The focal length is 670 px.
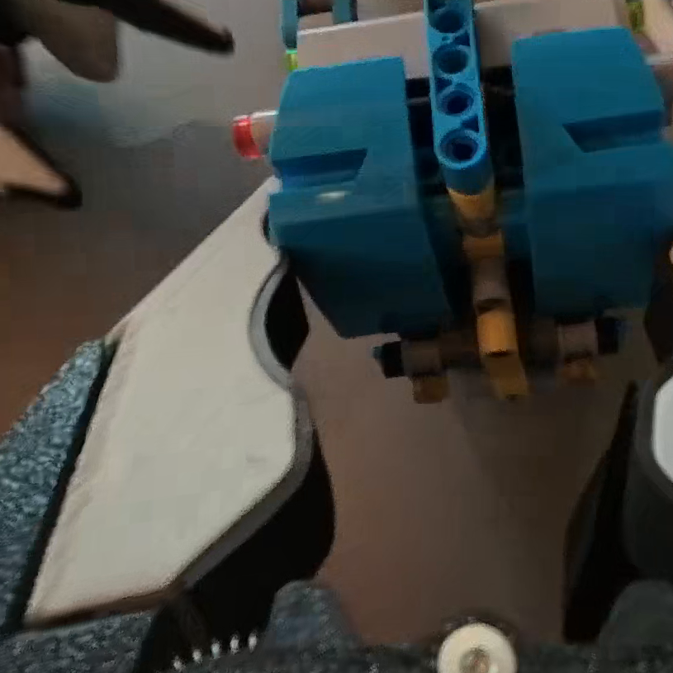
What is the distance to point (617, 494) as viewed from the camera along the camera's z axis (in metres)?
0.182

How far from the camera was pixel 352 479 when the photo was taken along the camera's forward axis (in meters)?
0.215

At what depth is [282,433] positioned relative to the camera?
0.265 feet

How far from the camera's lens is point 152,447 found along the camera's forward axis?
0.083 metres

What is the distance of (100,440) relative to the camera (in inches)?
3.35

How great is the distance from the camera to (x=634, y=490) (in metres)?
0.073

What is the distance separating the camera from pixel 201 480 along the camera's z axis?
78mm

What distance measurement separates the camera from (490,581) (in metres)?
0.191

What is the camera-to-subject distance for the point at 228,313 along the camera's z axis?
0.099 metres
